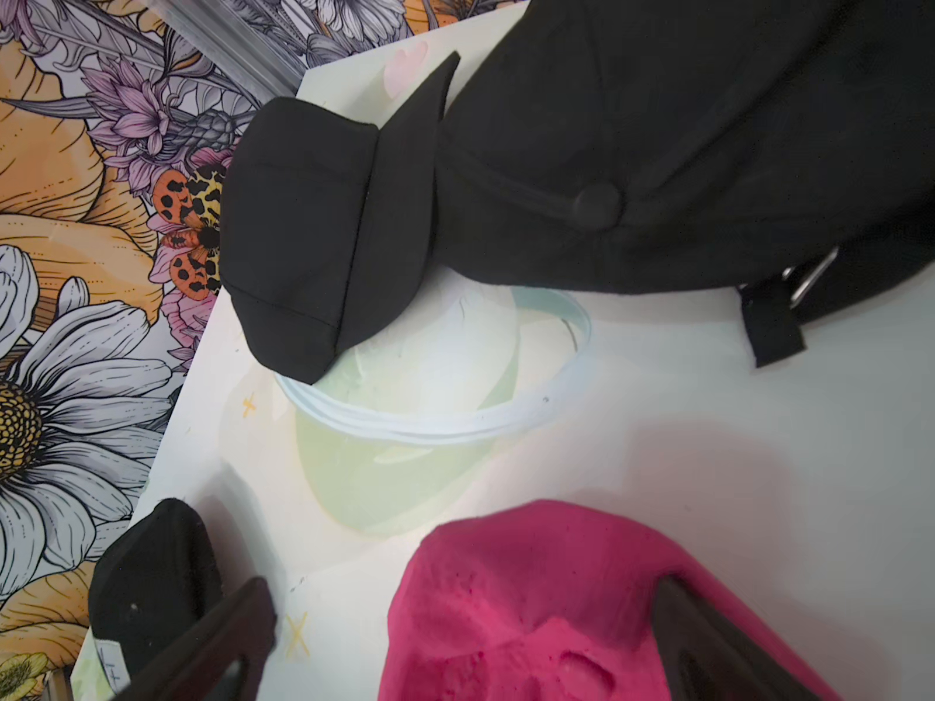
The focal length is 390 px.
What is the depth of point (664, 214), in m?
0.128
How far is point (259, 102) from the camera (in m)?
0.445
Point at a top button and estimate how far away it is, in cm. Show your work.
Position in the image: (598, 202)
Endpoints: (572, 207), (621, 207)
Size in pixels = 621 - 572 = 49 px
Physical size ≈ 1.6 cm
Distance = focal length × physical size / size in pixels = 390 × 1.6 / 49 = 12.7 cm
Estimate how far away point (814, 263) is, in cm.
12.3
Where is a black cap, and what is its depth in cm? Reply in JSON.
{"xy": [329, 181], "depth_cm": 25.4}
